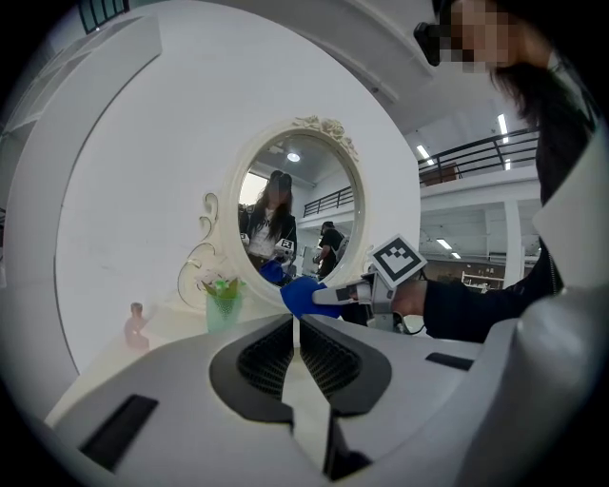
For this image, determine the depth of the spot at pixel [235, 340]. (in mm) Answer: 64 millimeters or so.
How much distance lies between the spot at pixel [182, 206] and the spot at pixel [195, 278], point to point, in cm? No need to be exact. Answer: Just about 18 centimeters.
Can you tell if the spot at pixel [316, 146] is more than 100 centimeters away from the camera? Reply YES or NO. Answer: NO
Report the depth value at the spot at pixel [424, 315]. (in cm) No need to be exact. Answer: Approximately 16 centimeters.
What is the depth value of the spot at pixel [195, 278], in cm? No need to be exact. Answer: Maybe 31 centimeters.
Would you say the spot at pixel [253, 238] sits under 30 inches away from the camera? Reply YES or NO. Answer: YES
